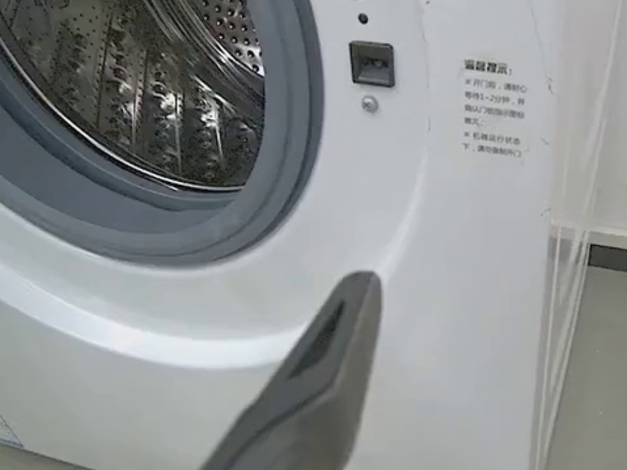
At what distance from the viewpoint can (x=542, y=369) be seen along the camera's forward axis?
388 millimetres

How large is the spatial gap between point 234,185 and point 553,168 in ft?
1.030

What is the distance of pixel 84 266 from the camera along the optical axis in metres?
0.554

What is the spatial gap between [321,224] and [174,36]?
0.331 m

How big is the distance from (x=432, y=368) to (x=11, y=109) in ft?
1.302

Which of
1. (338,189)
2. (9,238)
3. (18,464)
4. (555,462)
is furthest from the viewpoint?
(18,464)

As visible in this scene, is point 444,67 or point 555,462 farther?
point 555,462

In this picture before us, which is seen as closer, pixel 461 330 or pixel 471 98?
pixel 471 98

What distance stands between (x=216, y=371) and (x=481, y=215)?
0.884 ft

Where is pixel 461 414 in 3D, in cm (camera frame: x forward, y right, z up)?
(42.7, 9.8, -12.3)

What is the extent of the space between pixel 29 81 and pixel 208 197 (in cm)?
17.6

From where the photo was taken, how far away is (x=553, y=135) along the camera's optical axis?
0.288 metres

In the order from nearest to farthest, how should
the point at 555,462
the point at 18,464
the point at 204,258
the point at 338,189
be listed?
the point at 338,189, the point at 204,258, the point at 555,462, the point at 18,464

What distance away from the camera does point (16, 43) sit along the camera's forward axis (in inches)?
23.55

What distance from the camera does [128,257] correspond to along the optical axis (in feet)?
1.712

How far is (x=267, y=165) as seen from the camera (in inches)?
15.72

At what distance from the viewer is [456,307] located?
1.226 feet

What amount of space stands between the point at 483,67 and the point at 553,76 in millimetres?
32

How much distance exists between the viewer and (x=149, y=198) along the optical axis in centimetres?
57.9

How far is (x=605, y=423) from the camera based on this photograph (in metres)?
0.681

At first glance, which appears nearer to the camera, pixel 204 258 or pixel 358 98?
pixel 358 98

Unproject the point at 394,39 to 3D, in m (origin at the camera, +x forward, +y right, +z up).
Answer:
(0.322, 0.039, 0.096)

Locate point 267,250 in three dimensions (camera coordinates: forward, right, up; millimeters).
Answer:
(453, -28, -11)
